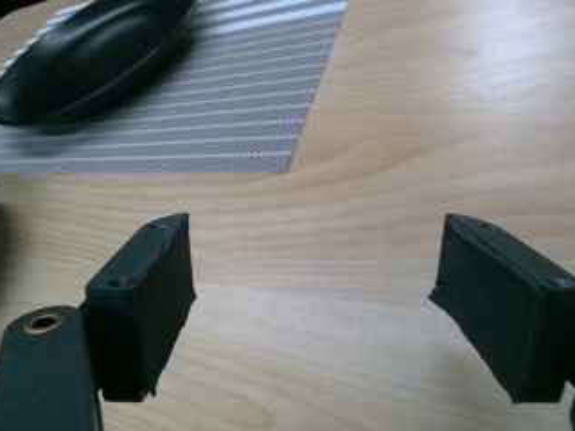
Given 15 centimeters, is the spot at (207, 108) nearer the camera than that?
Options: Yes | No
No
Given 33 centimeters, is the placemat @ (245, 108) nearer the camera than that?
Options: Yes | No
Yes
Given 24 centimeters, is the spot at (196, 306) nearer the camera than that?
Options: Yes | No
Yes
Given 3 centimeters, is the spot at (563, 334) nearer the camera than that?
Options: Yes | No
No
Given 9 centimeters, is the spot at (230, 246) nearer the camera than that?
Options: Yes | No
No
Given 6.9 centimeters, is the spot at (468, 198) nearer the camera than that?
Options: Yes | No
No
